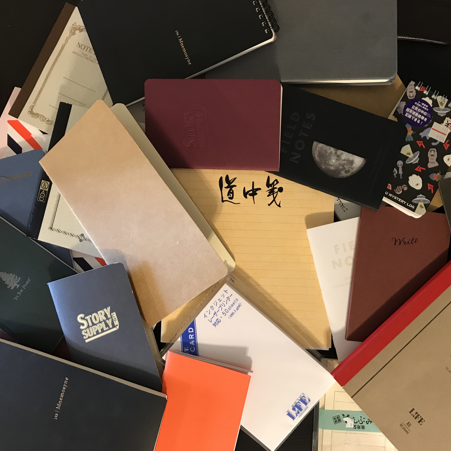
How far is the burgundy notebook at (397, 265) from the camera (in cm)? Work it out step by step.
Edge pixels: (362, 207), (362, 341)
Actual size ~ 14.0 cm
Size in the image = 341 - 207 = 134 px
Focal length ~ 490 px
Depth = focal length * actual size / size in the image = 490 * 14.0 / 134 = 51.2 cm
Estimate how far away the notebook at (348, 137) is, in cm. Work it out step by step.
Edge pixels: (282, 101), (405, 143)
Actual size ~ 13.1 cm
Size in the image = sqrt((405 - 282)**2 + (143 - 101)**2) = 130 px
Depth = focal length * actual size / size in the image = 490 * 13.1 / 130 = 49.4 cm
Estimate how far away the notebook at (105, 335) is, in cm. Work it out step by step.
Edge pixels: (114, 263), (156, 390)
Actual size ~ 13.8 cm
Size in the image = sqrt((156 - 114)**2 + (390 - 263)**2) = 134 px
Depth = focal length * actual size / size in the image = 490 * 13.8 / 134 = 50.5 cm
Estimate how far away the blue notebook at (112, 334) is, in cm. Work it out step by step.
Edge pixels: (115, 263), (156, 390)
Actual size ~ 13.8 cm
Size in the image = sqrt((156 - 115)**2 + (390 - 263)**2) = 133 px
Depth = focal length * actual size / size in the image = 490 * 13.8 / 133 = 50.8 cm
